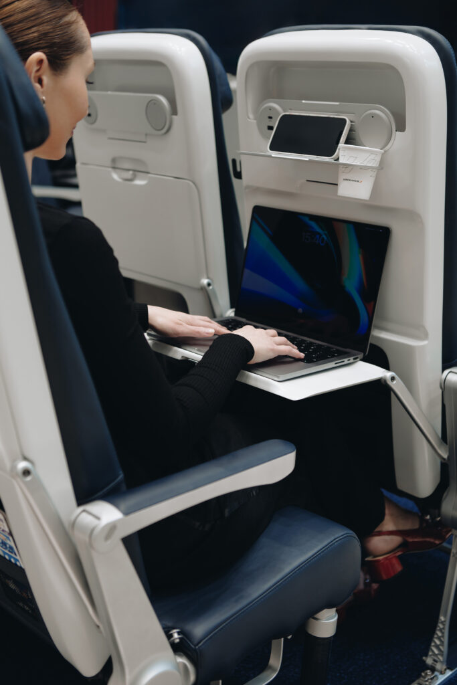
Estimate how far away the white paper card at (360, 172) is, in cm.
140.7
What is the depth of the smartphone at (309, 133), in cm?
149.4
